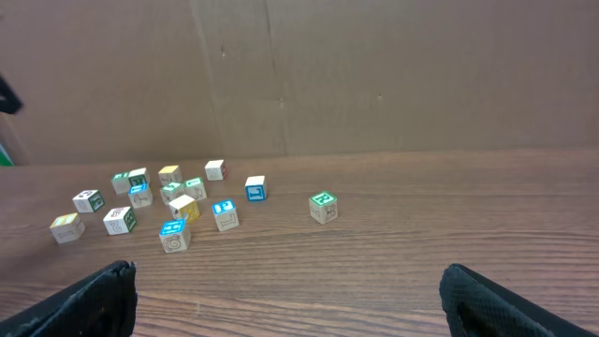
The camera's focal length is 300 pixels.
Sweeping the blue-faced cube at 175,235 farther from the green-faced cube at 323,201: fingers go on which side of the blue-faced cube at 175,235, left or right, in the camera view?
right
Turned a quarter turn counterclockwise, would the green-faced cube at 323,201 sit above the blue-faced cube at 175,235 in the picture?
yes
